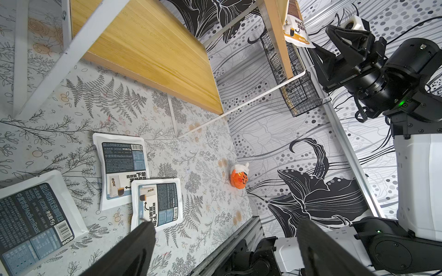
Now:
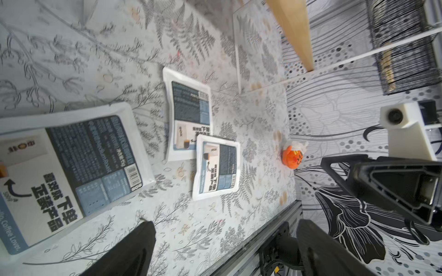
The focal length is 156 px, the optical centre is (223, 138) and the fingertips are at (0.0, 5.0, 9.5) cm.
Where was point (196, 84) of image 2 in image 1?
[128, 139]
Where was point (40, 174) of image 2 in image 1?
out of view
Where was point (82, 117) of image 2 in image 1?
[10, 192]
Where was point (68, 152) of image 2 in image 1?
out of view
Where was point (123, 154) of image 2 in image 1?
[53, 214]
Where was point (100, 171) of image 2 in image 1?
[28, 234]
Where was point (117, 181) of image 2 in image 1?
[46, 239]
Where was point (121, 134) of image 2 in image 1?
[51, 198]
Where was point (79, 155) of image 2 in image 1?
[7, 225]
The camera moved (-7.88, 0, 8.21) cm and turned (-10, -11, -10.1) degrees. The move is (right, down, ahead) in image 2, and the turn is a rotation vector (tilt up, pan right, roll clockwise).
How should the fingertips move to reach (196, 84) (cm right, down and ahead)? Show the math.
Match in image 1: (128, 139)
Lens distortion: small
Corrected for the turn = (128, 139) rotated by (10, 11, 10.1) degrees = (167, 100)
Disparity in x = 167 - 196 = -29 px
Pixels from centre = 167 - 223 = -56 px
Depth = (focal length * move right - pixels from centre * move ahead) / disparity = (156 * (-7.88) - (-56) * 8.21) / (-29) = (-1229.28 - (-459.76)) / (-29) = -769.52 / (-29) = 26.5 cm
Right of the camera: about -4.6 cm
Down from the camera: about -8.7 cm
From the fingertips = (right, down, depth) - fingertips = (-4.6, -8.7, 26.5) - (0.0, 5.0, 9.5) = (-4.6, -13.7, 17.0) cm
Is that point where the fingertips would close? no
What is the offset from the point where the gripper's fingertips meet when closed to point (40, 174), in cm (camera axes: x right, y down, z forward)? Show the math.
Match in image 1: out of view, so can't triangulate
Estimated depth: about 12.0 cm
Right of the camera: about -14.1 cm
Down from the camera: about 2.6 cm
From the fingertips = (right, down, depth) - fingertips = (-14.1, 2.6, 12.0) - (0.0, 5.0, 9.5) = (-14.1, -2.4, 2.5) cm
Is that point where the fingertips would close? no
